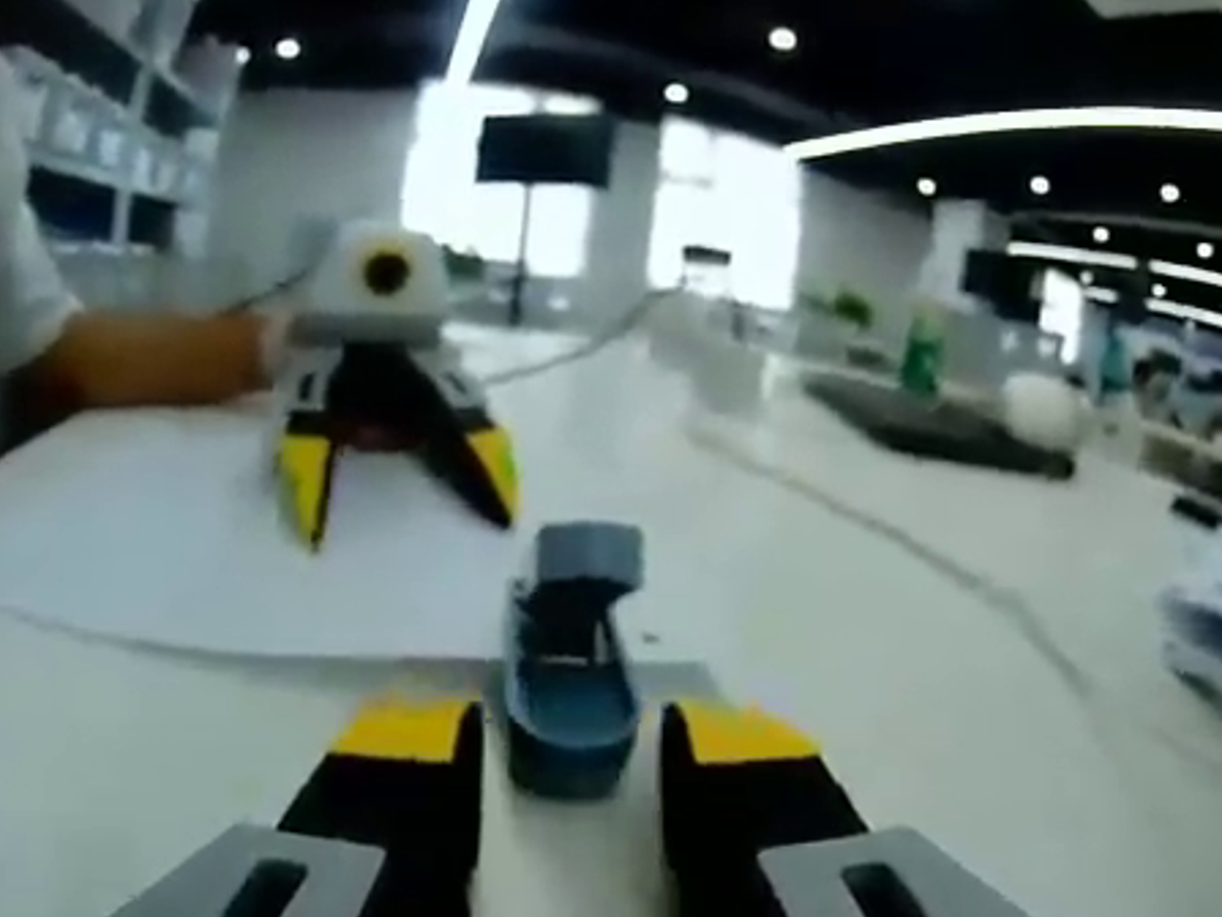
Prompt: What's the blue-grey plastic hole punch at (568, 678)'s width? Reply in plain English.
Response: The real width of the blue-grey plastic hole punch at (568, 678) is roughly 2.7 centimeters.

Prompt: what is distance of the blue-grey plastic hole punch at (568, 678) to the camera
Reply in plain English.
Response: In this image, the depth of the blue-grey plastic hole punch at (568, 678) is roughly 12.1 centimeters.

